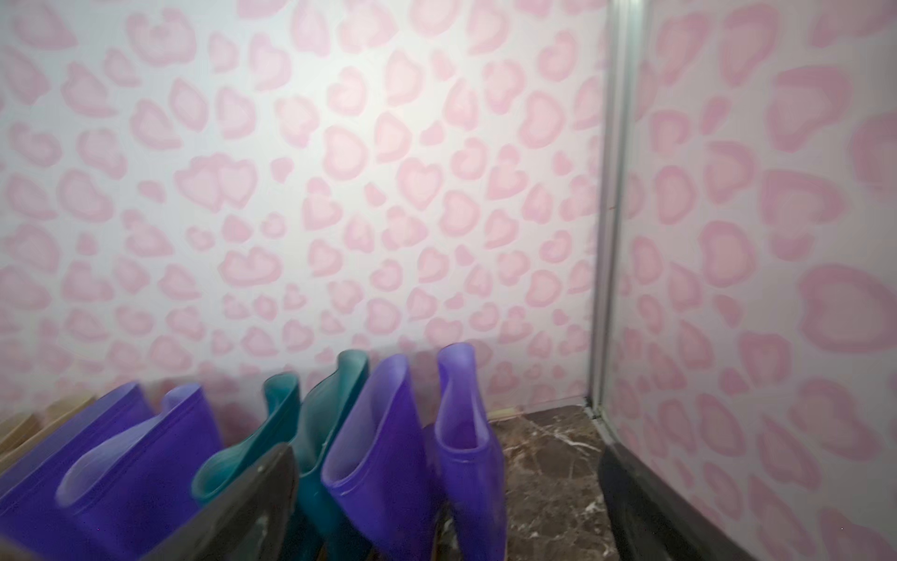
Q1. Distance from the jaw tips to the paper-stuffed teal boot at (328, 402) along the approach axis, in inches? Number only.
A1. 8.3

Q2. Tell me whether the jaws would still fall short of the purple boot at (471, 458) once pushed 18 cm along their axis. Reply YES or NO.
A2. NO

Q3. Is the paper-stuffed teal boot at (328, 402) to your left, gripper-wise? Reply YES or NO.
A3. YES

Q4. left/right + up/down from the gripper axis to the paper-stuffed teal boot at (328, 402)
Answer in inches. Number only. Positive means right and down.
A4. -5.5, 7.8

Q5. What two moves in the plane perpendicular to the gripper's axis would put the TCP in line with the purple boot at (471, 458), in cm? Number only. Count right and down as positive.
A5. 2.3, 17.3

